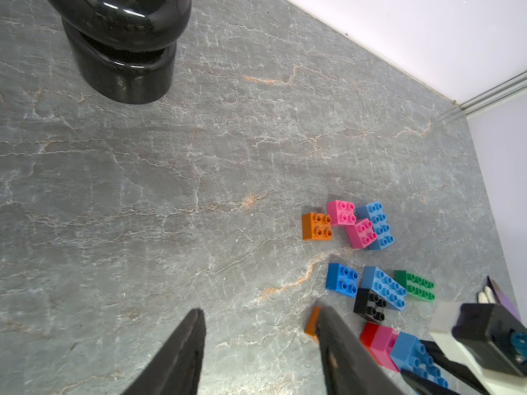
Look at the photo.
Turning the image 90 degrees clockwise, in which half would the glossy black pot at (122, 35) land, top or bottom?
Top.
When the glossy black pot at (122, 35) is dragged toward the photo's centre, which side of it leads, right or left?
Right.
